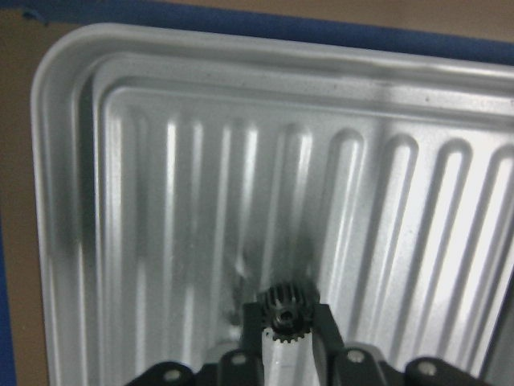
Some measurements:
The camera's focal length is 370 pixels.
* **estimated depth of the small black gear:** 14.7cm
* **the ribbed metal tray depth (from camera):** 14.2cm
* **the small black gear @ (287, 301) distance from the ribbed metal tray @ (213, 168):** 6.0cm
* **gripper opening for the small black gear:** 2.0cm
